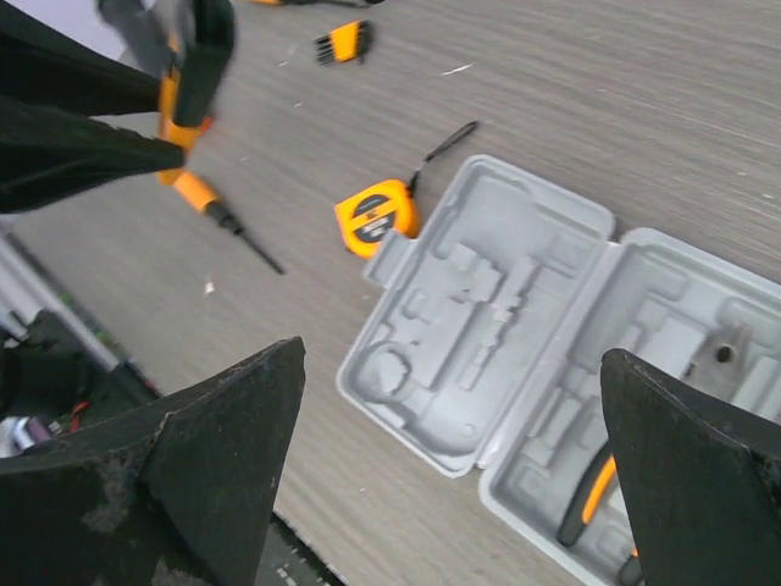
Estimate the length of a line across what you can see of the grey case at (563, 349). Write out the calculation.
Actual span: about 18.9 cm
Opposite edges: (472, 468), (654, 231)
Span in the image = sqrt((654 - 472)^2 + (468 - 231)^2) = 299 px
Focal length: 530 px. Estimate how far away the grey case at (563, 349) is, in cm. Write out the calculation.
Depth = focal length * actual span / span in the image = 530 * 18.9 / 299 = 33.5 cm
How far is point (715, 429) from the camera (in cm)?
8.6
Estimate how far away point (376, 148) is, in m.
0.448
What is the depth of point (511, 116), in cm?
40.9
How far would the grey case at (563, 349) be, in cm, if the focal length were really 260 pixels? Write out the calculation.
Depth = focal length * actual span / span in the image = 260 * 18.9 / 299 = 16.4 cm
